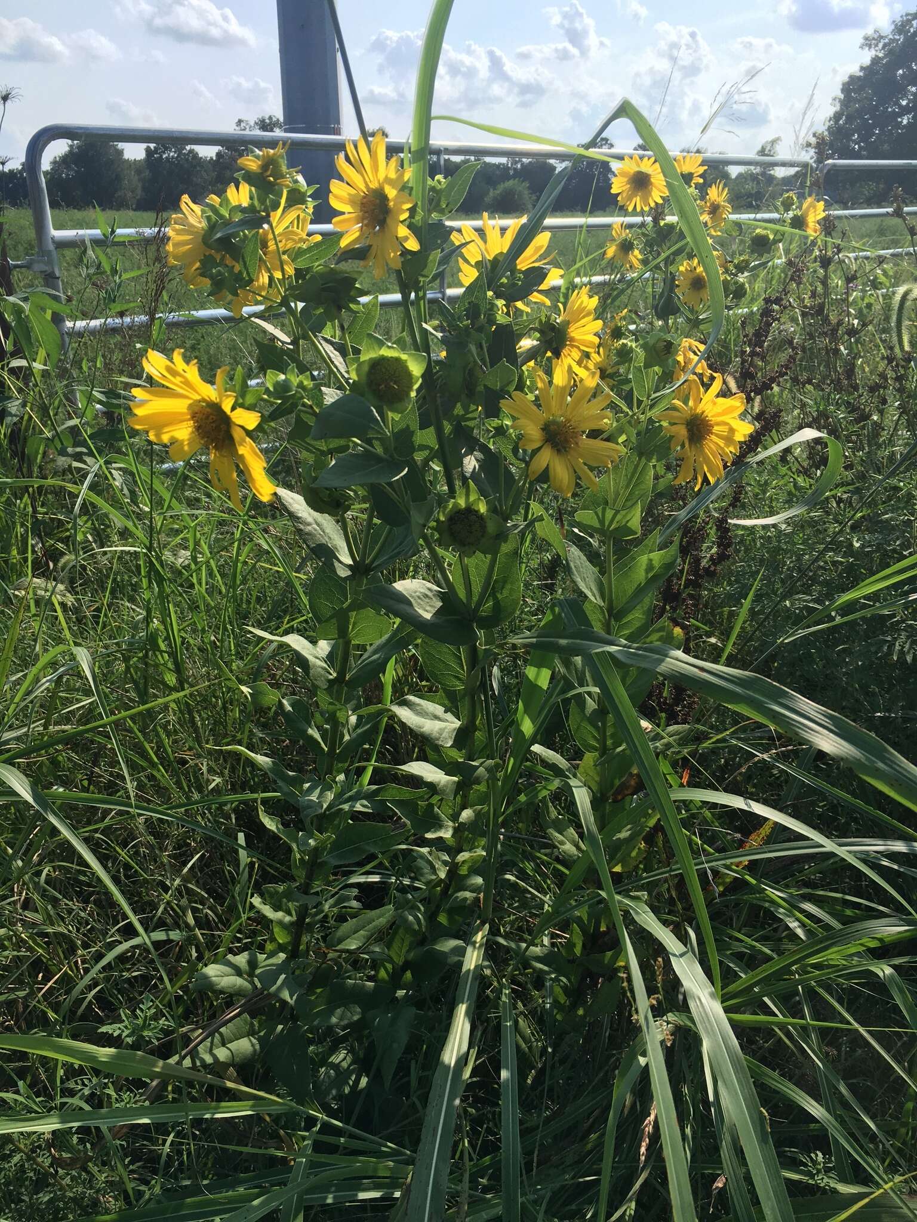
camera-to-green leaf @ (747, 466) distance = 1.08 m.
the flower head with green bracts @ (387, 374) camera distance = 0.89 m.
viewer distance to the surface at (381, 197) = 0.90 m.
the surface at (859, 679) depth (from camera) = 1.28 m.
the green leaf @ (747, 466) distance from the flower head with green bracts @ (387, 374) = 0.36 m.
viewer distance to the surface at (354, 640) = 1.02 m.
Distance (the surface at (590, 724), the surface at (381, 197)) = 0.46 m.
